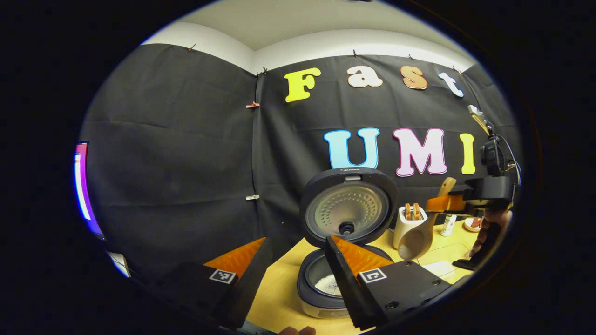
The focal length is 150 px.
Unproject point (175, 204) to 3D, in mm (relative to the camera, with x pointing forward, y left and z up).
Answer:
(498, 563, -187)

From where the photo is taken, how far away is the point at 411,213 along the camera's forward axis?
475mm

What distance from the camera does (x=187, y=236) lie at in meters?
0.512

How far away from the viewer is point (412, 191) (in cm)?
64.7

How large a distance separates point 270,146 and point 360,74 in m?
0.858

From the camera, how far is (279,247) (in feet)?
3.111

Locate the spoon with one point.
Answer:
(416,239)

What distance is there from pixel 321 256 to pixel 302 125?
82.9 centimetres

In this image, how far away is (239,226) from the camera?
2.693ft

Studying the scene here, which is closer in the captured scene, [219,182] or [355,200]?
[355,200]

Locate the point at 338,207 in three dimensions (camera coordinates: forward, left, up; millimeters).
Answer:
(332, -97, -102)

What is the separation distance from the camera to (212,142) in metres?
0.716

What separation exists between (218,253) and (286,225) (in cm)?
50.0

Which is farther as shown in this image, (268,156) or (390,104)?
(268,156)

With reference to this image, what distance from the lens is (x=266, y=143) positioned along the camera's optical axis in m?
1.018

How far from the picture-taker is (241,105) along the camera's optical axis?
3.006ft

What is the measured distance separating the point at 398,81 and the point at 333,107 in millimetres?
531

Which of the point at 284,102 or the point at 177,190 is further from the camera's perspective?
the point at 284,102

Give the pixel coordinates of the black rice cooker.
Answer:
(326, 291)
